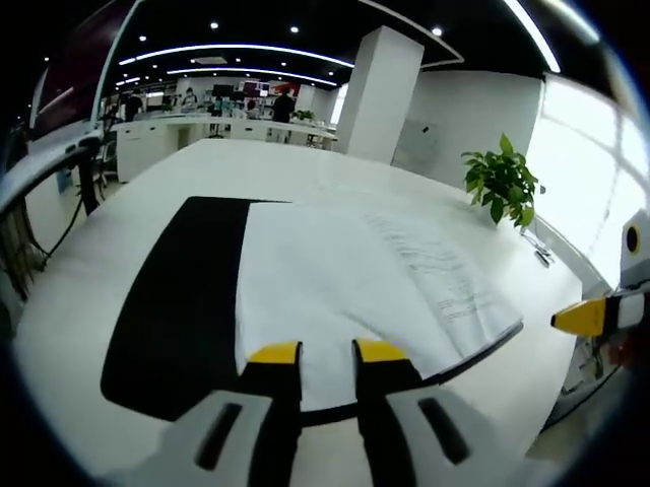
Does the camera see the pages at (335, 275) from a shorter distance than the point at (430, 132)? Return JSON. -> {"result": true}
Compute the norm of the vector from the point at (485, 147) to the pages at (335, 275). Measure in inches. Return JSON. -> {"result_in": 113.2}
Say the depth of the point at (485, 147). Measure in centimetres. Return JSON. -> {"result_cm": 192.0}
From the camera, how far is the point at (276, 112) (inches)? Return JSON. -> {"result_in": 143.8}
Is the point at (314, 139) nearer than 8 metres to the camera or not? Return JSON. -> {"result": true}
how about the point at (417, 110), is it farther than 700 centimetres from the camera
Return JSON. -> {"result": false}
